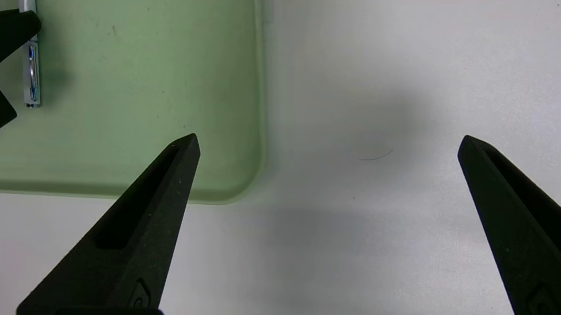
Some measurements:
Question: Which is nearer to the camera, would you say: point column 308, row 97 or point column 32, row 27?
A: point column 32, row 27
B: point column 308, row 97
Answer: B

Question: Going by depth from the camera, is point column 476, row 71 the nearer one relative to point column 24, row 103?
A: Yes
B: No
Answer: A

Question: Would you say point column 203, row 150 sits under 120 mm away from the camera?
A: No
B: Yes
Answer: A

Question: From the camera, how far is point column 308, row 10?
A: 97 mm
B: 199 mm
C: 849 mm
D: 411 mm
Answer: B

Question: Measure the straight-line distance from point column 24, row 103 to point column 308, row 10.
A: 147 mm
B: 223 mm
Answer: B

